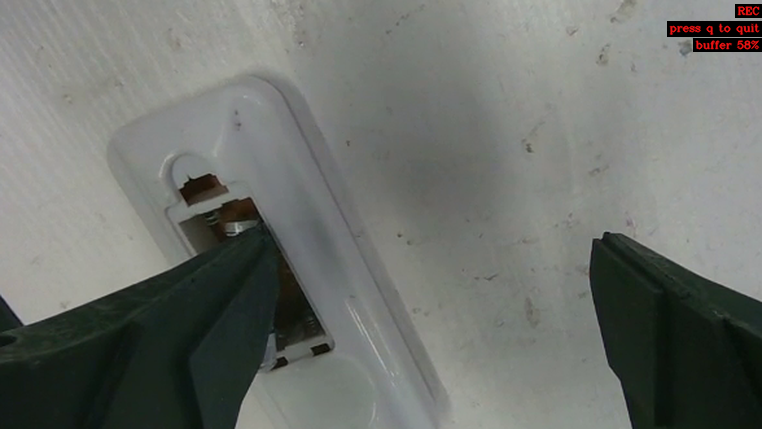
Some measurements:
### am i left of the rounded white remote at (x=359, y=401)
No.

